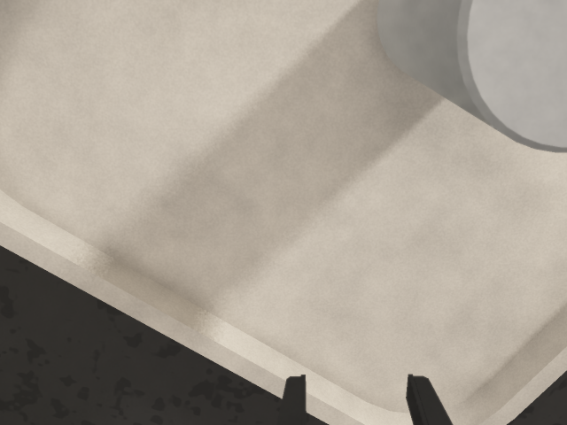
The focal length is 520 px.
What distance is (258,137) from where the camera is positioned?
0.535 feet

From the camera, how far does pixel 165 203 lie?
17.2 cm

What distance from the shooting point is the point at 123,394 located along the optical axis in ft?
0.68

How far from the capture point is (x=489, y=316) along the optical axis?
0.18 metres

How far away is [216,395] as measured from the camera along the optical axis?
205 millimetres

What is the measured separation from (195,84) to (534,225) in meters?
0.12

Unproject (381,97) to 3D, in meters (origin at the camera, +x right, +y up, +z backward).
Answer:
(0.030, 0.035, -0.157)

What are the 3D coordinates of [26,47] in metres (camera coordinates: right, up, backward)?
(-0.075, 0.048, -0.155)

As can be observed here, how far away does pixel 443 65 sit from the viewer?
0.278ft

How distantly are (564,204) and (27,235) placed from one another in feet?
0.57

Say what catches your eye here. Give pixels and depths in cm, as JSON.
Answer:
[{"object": "cylinder", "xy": [543, 63], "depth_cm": 7.3}]

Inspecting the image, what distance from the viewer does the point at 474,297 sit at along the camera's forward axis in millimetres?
182

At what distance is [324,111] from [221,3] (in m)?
0.04

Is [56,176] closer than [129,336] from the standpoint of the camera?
Yes

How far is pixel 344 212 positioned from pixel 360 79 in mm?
44

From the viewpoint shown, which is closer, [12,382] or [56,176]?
[56,176]

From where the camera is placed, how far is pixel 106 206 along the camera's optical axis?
0.17 meters
